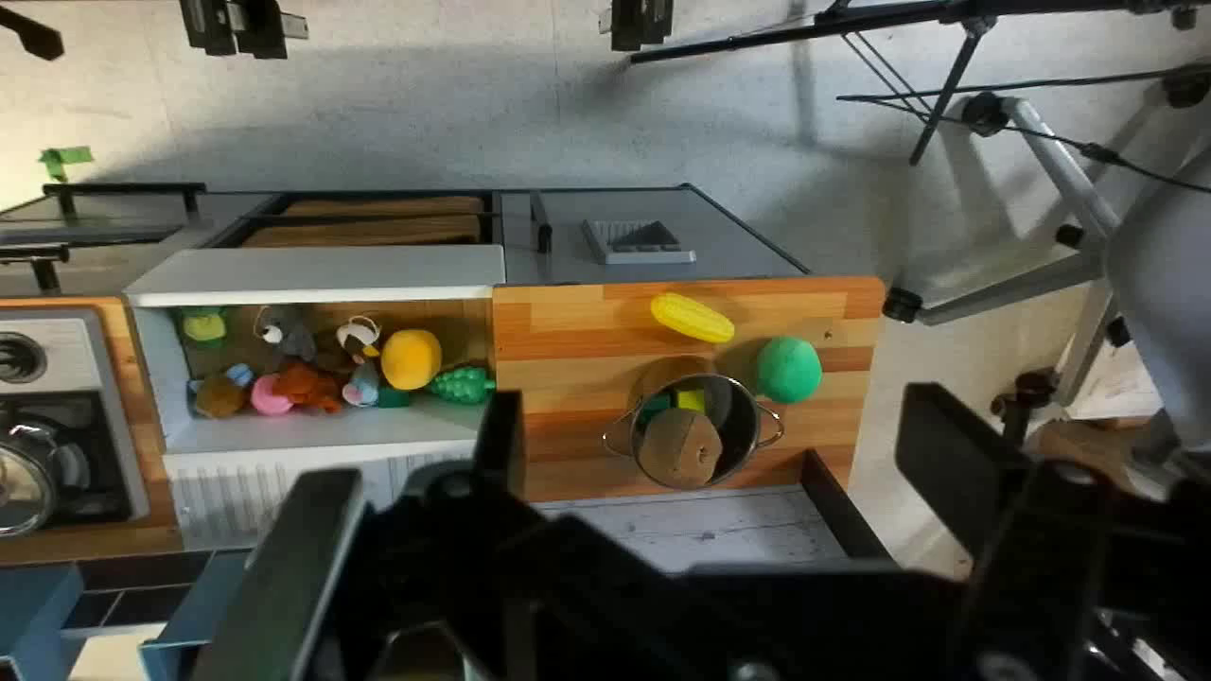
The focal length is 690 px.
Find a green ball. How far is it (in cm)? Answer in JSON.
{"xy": [788, 360], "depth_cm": 68.1}
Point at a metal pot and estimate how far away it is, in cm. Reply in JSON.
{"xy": [43, 466], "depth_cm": 61.8}
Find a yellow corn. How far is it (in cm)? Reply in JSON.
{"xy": [678, 310], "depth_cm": 65.2}
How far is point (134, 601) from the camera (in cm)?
65.5
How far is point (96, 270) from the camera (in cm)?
66.0
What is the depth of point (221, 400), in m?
0.721
